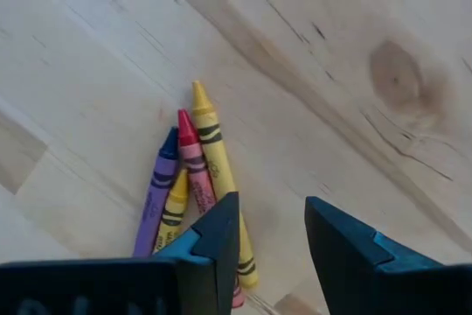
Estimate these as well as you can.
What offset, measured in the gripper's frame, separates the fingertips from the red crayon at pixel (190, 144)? Left by 3.5 cm, up by 2.2 cm, forward by 1.0 cm.
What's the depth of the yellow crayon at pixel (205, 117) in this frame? 10.9 cm.
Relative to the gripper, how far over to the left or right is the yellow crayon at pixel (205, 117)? Left by 2.8 cm.
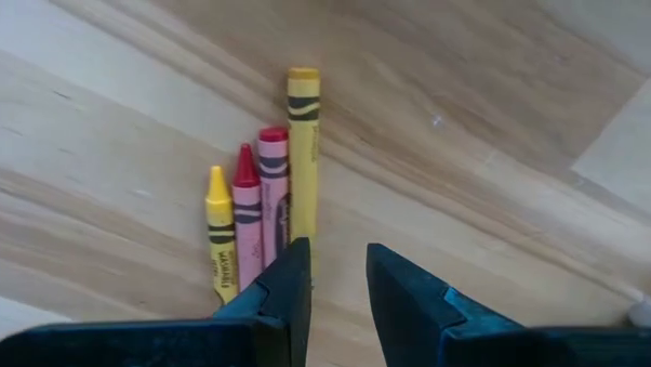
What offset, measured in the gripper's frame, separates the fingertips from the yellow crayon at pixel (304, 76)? Left by 1.3 cm, up by 5.3 cm, forward by 0.5 cm.
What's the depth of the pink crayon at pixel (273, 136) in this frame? 10.0 cm.
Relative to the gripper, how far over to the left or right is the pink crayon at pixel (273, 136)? Left by 2.2 cm.
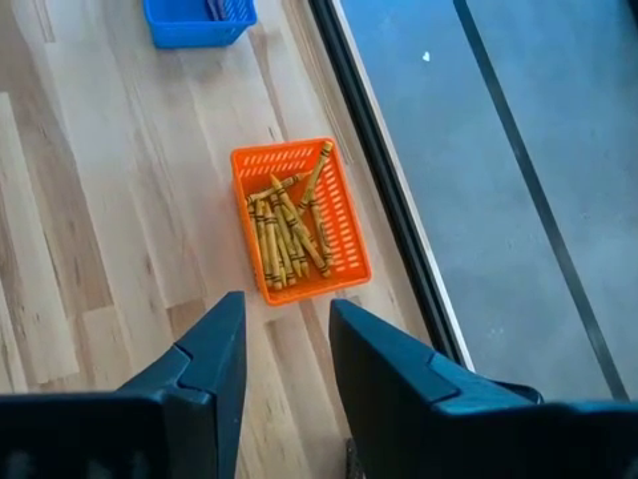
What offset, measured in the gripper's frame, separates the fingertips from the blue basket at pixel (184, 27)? Left by 8.5 cm, up by 10.6 cm, forward by 39.2 cm.
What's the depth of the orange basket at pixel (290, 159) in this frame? 44.6 cm.
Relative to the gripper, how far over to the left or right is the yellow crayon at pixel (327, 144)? Right by 6.2 cm.
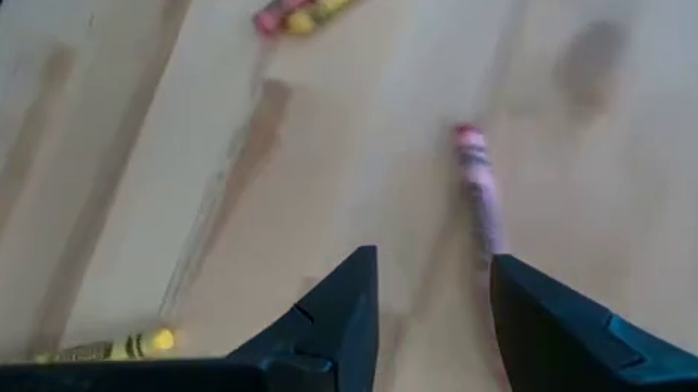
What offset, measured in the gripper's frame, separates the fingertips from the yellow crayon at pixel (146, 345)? Left by 10.4 cm, down by 6.0 cm, forward by 4.9 cm.
